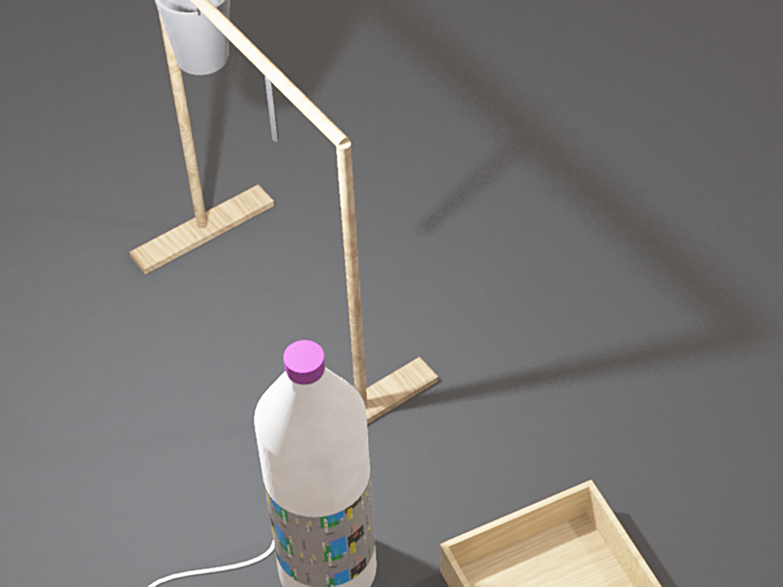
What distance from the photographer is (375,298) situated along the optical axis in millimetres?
1646

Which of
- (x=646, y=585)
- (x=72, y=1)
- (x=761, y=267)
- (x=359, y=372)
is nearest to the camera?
(x=646, y=585)

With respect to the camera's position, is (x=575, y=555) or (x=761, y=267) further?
(x=761, y=267)

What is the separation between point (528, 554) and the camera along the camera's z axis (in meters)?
1.447

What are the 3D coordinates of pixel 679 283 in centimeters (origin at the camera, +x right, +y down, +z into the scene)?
(29.5, -1.1, 164.8)

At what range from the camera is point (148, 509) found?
1.492 meters

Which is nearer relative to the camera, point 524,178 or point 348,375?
point 348,375

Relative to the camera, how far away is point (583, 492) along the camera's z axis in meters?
1.444

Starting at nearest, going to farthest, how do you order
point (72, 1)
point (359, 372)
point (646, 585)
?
point (646, 585) → point (359, 372) → point (72, 1)

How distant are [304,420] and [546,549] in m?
0.332

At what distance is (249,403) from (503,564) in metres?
0.301

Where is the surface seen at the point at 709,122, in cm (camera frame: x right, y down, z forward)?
(35.4, -19.0, 179.5)

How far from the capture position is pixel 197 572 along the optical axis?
1.445 metres

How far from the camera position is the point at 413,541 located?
57.58 inches

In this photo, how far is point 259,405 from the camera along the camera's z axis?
1.269 meters

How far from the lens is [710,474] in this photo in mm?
1499

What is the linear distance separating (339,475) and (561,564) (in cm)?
27.8

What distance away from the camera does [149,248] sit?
1681mm

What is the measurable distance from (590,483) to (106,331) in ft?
1.704

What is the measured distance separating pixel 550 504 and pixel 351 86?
0.623 meters

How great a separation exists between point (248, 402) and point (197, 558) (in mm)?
176

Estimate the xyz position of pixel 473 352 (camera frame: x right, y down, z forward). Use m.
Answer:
(0.081, 0.059, 1.598)
